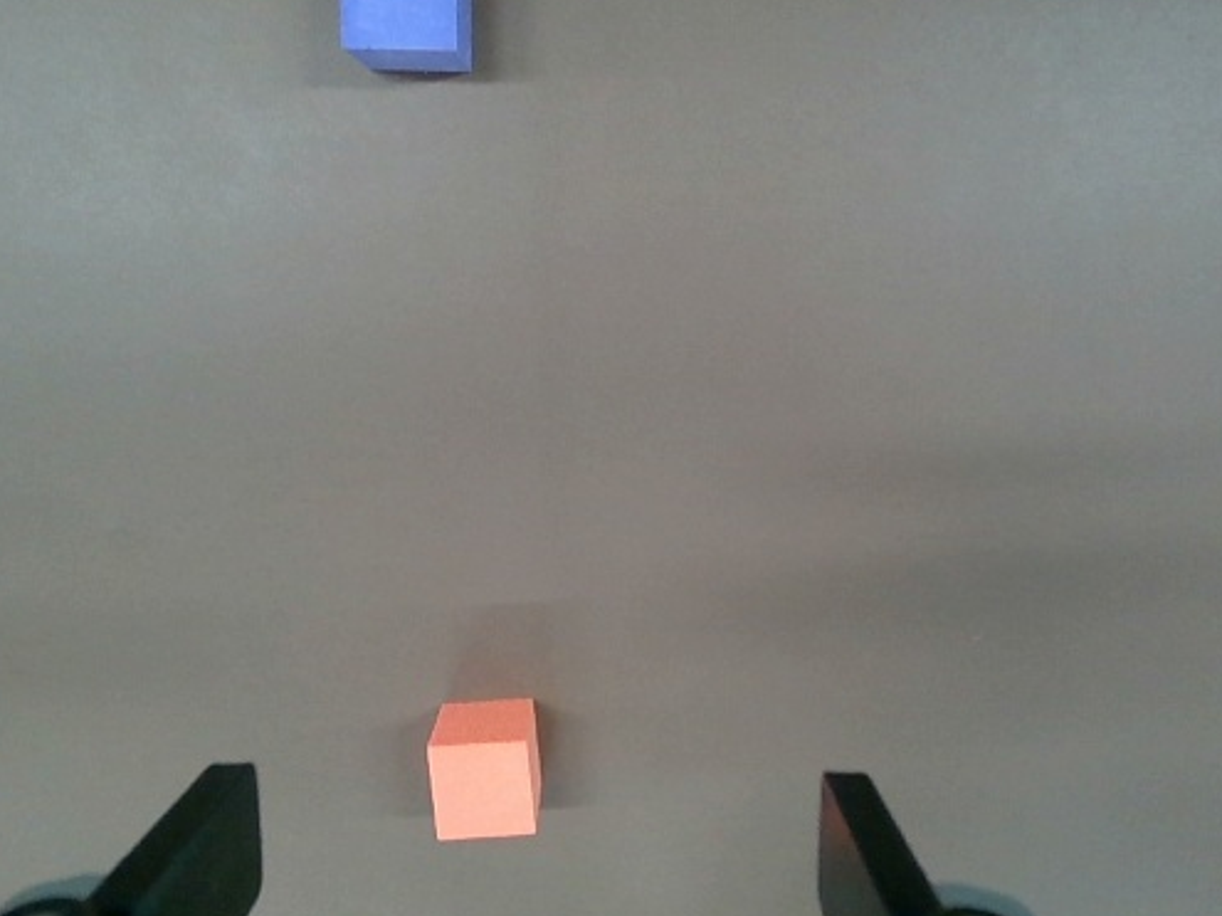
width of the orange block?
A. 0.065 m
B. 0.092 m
A. 0.065 m
